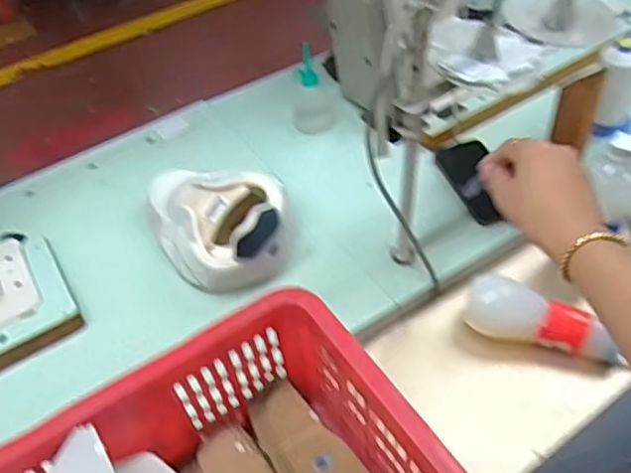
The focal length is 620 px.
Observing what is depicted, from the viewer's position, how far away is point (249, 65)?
2.799 metres

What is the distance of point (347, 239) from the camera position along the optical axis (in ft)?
2.753

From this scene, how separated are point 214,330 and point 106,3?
98.32 inches

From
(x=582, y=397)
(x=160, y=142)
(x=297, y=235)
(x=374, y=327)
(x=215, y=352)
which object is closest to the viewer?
(x=215, y=352)

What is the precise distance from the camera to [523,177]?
0.472 m

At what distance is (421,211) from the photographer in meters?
0.883

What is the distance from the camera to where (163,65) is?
269.7cm

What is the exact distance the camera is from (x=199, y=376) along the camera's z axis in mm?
579

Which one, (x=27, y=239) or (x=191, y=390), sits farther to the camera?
(x=27, y=239)

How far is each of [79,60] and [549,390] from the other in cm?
242.2

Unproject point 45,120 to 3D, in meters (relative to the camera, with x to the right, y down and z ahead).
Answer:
(-1.018, -0.435, 2.337)

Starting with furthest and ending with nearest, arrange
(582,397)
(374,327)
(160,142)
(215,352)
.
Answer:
(160,142) > (374,327) > (582,397) > (215,352)

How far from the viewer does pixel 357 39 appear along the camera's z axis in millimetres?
923

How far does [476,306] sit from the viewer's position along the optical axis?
0.742 m

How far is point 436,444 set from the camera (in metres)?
0.484

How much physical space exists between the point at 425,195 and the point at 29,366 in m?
0.560

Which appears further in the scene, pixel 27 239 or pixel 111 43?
pixel 111 43

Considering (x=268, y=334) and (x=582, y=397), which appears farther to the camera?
(x=582, y=397)

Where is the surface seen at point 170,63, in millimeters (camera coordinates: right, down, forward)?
(-635, -756, 2712)

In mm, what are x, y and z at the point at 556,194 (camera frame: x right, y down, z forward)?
(171, -30, 441)

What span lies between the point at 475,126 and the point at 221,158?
0.389 m

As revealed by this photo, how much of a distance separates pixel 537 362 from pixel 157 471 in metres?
0.430

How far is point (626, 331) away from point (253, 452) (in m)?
0.390
